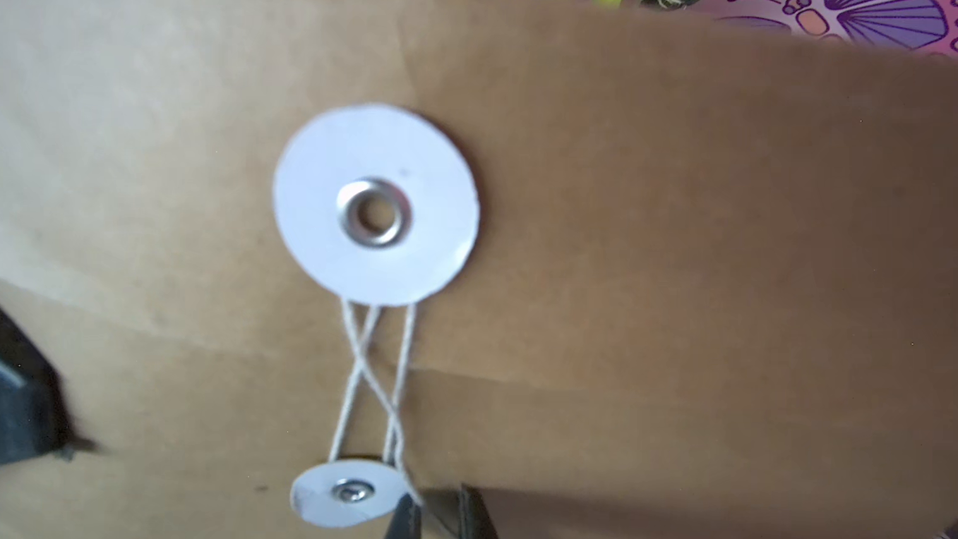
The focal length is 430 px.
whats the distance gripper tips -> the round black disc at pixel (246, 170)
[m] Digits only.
Not in frame.
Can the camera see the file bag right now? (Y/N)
Y.
